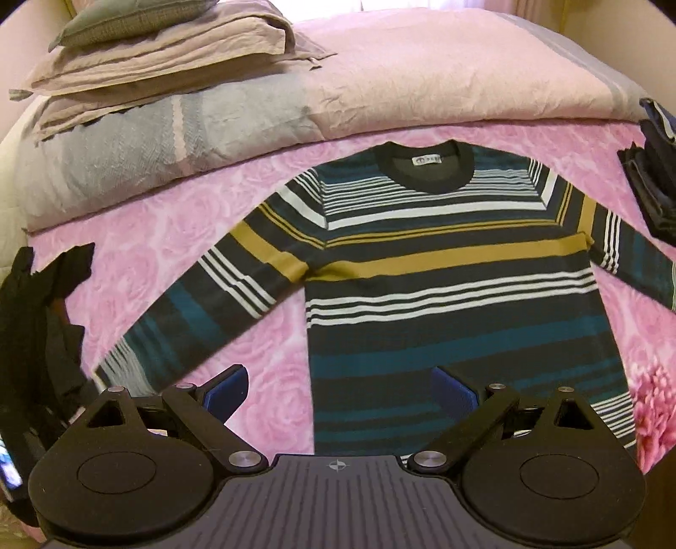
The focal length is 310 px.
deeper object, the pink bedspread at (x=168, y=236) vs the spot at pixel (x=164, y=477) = the pink bedspread at (x=168, y=236)
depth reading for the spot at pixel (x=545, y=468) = 0.05 m
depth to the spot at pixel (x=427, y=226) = 0.42 m
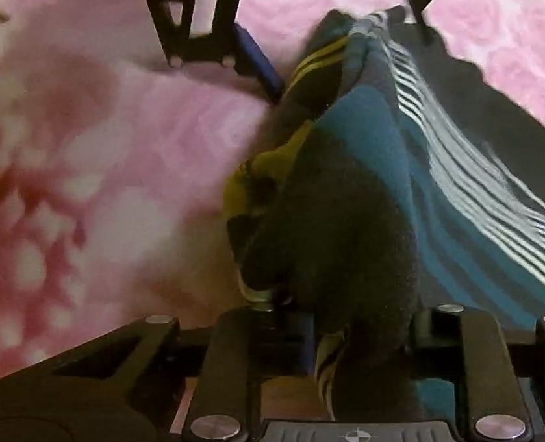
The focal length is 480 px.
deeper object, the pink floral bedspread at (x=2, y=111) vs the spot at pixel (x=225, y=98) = the spot at pixel (x=225, y=98)
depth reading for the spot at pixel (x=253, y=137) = 0.21 m
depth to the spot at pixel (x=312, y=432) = 0.06 m
